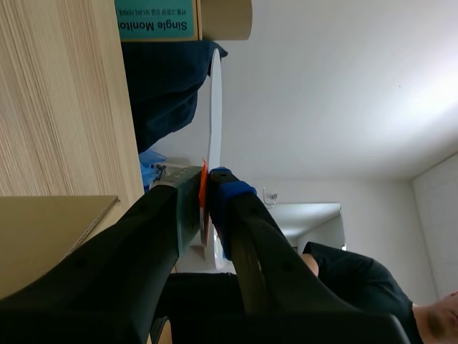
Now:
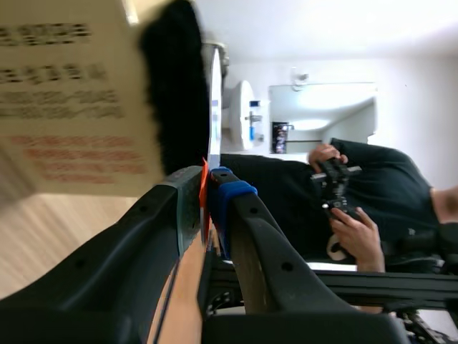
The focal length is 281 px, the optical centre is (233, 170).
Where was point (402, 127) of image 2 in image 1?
[371, 244]
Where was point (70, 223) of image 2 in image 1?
out of view
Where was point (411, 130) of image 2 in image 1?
[380, 246]
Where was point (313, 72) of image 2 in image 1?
[283, 191]
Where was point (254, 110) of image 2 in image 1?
hidden
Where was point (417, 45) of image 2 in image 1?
[370, 171]
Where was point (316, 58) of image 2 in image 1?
[284, 179]
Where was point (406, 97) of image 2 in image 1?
[370, 214]
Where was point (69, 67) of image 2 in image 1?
out of view
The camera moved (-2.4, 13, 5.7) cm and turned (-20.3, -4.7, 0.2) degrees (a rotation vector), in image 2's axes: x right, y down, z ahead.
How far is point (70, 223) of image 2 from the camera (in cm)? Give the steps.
Same point in image 1: out of view, so can't triangulate
Depth ≈ 22.0 cm
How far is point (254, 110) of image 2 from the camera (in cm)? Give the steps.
Same point in image 1: hidden, so can't triangulate
Depth ≈ 251.4 cm
